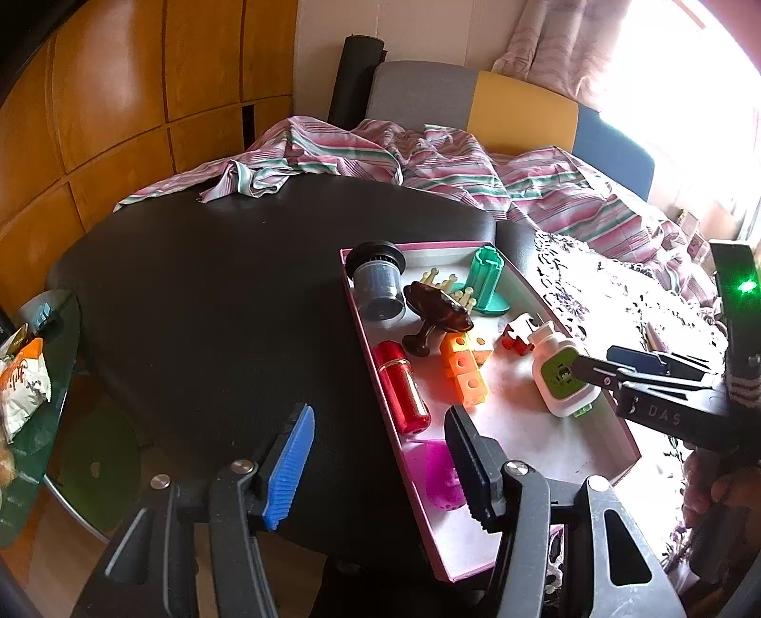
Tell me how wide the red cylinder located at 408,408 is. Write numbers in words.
Twenty-two millimetres
